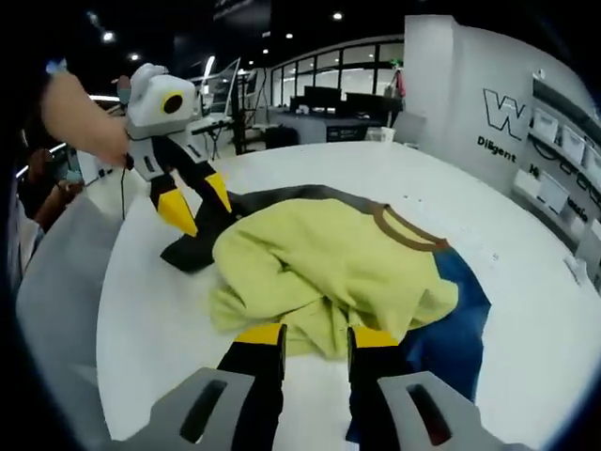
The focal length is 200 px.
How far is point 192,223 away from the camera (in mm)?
152

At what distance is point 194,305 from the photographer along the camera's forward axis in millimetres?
177

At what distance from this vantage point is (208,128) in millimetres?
553

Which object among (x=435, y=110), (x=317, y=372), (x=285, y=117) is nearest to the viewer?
(x=317, y=372)

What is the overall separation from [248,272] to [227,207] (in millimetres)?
73

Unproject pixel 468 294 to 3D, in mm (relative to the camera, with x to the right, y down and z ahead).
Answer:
(192, 73, 181)

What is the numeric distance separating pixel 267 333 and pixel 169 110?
0.729 feet

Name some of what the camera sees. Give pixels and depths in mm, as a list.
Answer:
- garment (329,272): 174 mm

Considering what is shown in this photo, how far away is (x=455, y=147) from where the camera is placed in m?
1.781

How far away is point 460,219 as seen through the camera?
0.334 m

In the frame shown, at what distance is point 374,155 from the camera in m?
0.645

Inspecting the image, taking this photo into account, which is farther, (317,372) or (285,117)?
(285,117)

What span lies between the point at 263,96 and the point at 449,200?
7.247 m

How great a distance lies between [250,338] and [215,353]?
9.2 centimetres

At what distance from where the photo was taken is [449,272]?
0.706 feet

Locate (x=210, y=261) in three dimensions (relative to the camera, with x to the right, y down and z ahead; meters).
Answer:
(-0.128, 0.033, 0.228)

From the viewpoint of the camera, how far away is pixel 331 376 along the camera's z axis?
0.435ft

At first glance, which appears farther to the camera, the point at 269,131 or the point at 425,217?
the point at 269,131
